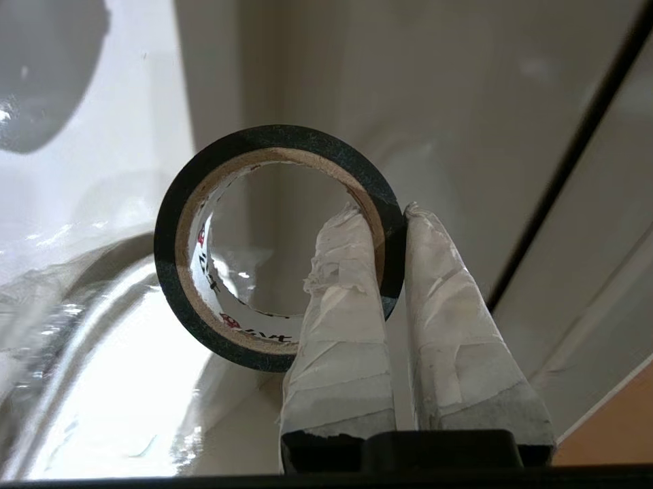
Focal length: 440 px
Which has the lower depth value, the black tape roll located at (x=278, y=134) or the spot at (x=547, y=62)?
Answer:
the black tape roll located at (x=278, y=134)
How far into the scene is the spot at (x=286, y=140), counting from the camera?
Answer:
roughly 0.122 metres
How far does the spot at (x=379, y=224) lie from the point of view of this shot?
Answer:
roughly 0.120 metres
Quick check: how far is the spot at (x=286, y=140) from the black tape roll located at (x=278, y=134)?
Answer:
roughly 0.003 metres
